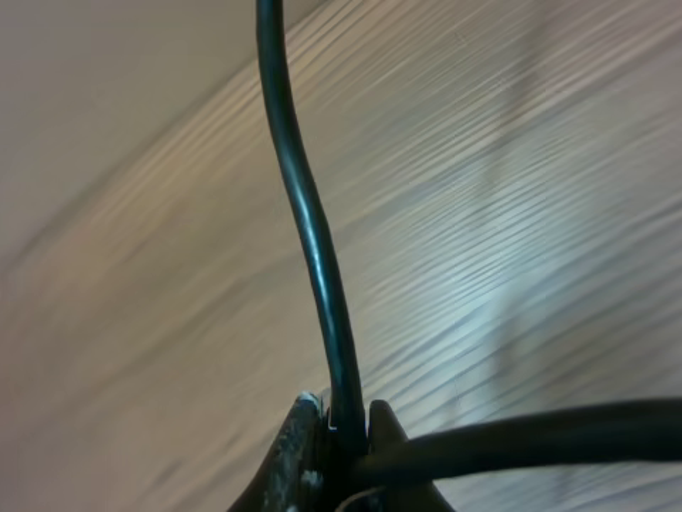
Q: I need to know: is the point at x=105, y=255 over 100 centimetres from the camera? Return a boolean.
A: false
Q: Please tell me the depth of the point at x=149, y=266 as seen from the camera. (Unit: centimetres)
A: around 39.3 centimetres
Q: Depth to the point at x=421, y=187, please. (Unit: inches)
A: around 12.0 inches
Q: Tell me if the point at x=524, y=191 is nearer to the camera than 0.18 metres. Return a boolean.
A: false
